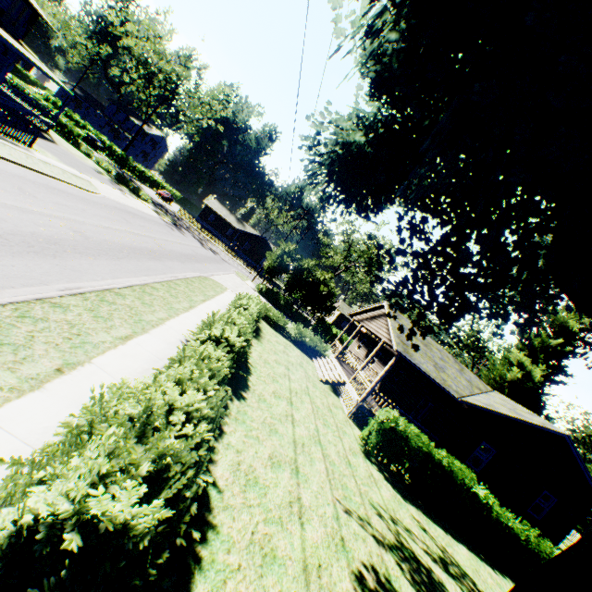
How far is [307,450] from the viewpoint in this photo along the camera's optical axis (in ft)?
31.6

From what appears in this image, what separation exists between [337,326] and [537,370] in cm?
4194

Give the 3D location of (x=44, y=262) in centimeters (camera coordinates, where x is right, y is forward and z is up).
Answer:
(-715, 842, 96)

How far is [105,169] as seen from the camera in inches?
1323

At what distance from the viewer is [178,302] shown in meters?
12.9

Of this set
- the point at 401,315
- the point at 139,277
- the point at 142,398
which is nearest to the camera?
the point at 142,398

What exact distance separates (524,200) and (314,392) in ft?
43.5

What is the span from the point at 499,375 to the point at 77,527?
35895mm

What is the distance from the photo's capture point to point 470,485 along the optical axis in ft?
42.5

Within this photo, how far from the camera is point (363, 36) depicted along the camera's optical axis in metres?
4.03

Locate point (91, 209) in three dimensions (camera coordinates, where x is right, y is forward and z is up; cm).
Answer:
(-1122, 1620, 473)

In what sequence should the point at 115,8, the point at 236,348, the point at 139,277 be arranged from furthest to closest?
the point at 115,8 → the point at 139,277 → the point at 236,348

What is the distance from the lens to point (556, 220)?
251 inches

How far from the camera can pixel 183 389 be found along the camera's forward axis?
19.0 feet

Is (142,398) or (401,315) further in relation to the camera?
(401,315)

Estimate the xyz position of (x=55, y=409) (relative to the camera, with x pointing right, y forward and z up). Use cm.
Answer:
(-382, 471, -180)

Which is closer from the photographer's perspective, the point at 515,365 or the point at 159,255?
the point at 159,255

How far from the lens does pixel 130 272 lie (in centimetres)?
1233

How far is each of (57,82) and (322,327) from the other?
34274 mm

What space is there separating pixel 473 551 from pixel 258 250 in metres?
61.2

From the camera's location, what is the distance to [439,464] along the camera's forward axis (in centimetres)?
1279

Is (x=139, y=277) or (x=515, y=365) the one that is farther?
(x=515, y=365)

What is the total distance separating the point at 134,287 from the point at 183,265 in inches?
367
